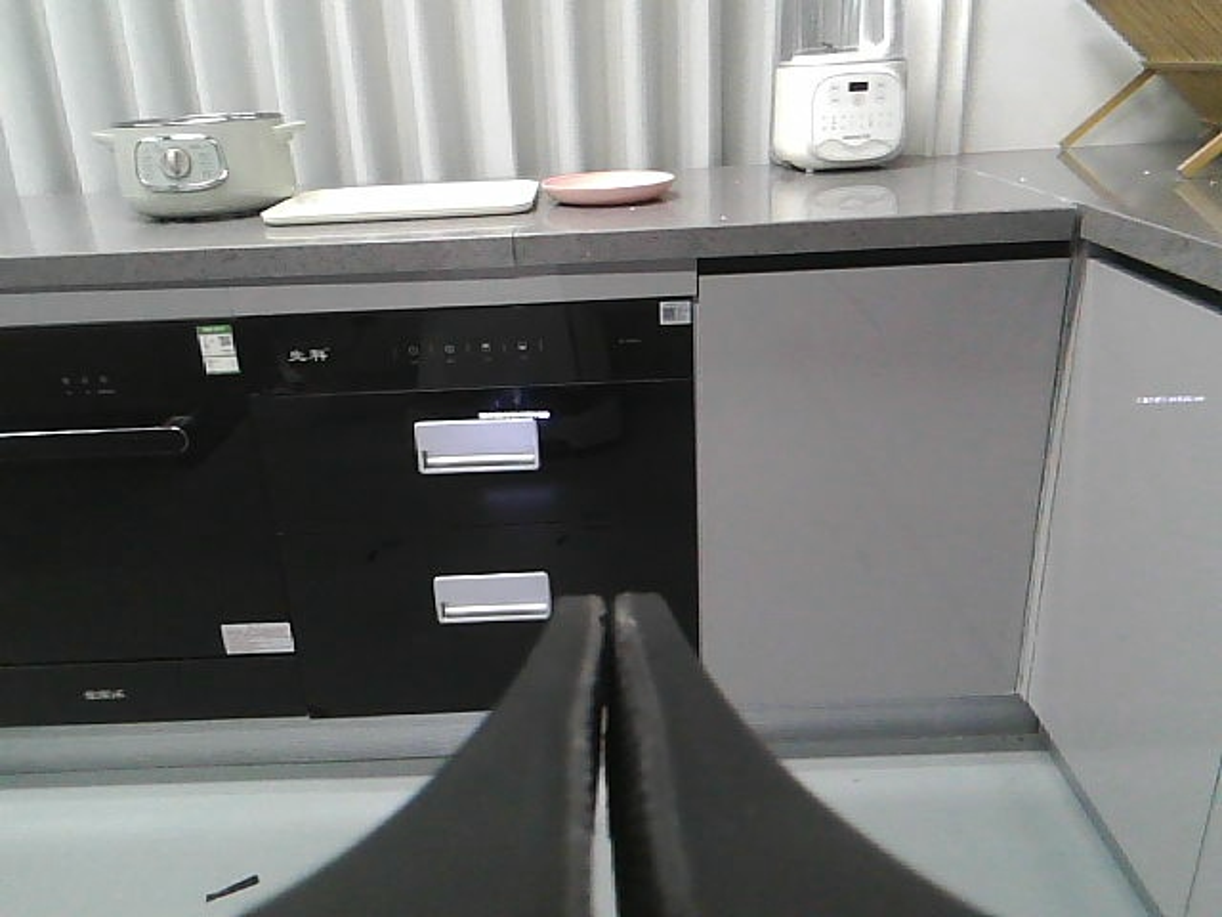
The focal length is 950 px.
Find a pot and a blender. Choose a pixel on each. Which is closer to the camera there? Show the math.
Pot: pixel (197, 165), depth ≈ 130.8 cm
Blender: pixel (835, 86), depth ≈ 148.1 cm
Comparison: 130.8 < 148.1
Closer: pot
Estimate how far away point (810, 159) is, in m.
1.52
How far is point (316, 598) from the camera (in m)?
1.36
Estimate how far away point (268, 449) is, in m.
1.27
